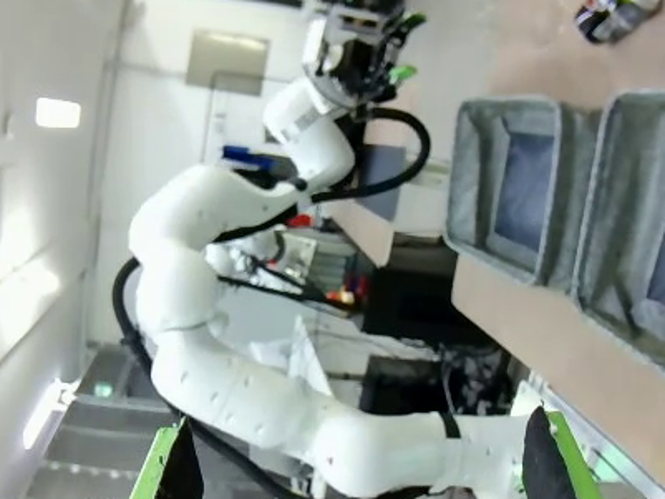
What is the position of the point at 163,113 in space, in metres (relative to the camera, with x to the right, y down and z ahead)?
(-1.580, -1.286, 5.507)

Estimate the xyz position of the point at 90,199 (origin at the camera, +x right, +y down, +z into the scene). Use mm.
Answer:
(-2161, -457, 5173)

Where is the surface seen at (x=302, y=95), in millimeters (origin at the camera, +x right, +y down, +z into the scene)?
(-48, -255, 990)

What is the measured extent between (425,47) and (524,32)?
3425 millimetres

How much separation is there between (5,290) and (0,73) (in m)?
1.316

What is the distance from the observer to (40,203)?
392.7 cm

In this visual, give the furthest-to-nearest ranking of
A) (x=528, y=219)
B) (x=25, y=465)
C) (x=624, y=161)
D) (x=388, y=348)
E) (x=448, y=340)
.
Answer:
(x=25, y=465) → (x=388, y=348) → (x=448, y=340) → (x=528, y=219) → (x=624, y=161)

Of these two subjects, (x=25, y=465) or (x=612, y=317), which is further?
(x=25, y=465)

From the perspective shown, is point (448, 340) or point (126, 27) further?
point (126, 27)

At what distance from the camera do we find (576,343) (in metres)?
0.677

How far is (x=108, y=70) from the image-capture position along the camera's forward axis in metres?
5.180

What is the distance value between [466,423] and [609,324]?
15.65 inches

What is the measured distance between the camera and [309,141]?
101.3 cm

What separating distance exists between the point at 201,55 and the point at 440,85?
2.676m

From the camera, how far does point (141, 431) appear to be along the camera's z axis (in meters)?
4.626

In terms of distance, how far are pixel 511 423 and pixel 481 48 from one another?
2.654m

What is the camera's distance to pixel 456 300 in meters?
1.044

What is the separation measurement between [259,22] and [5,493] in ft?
14.824

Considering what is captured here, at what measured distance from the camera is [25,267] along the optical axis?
373.9 cm

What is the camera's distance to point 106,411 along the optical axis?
4.810 m

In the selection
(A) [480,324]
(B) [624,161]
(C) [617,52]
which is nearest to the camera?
(B) [624,161]

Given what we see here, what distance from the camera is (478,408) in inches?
106.11

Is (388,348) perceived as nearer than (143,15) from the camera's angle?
Yes
